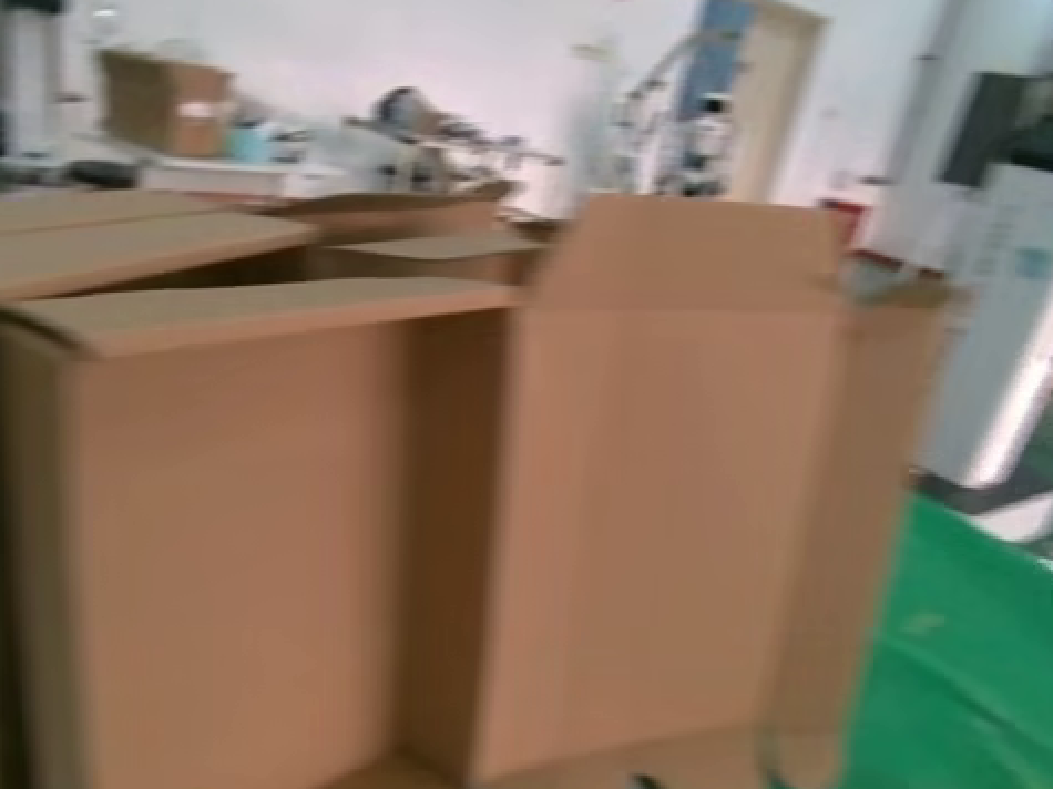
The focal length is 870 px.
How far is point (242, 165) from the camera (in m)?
2.904
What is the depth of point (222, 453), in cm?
29.5
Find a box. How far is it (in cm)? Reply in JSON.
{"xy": [169, 105], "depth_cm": 266.6}
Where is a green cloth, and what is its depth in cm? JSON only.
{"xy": [1007, 716], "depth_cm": 57.1}
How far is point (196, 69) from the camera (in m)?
2.674
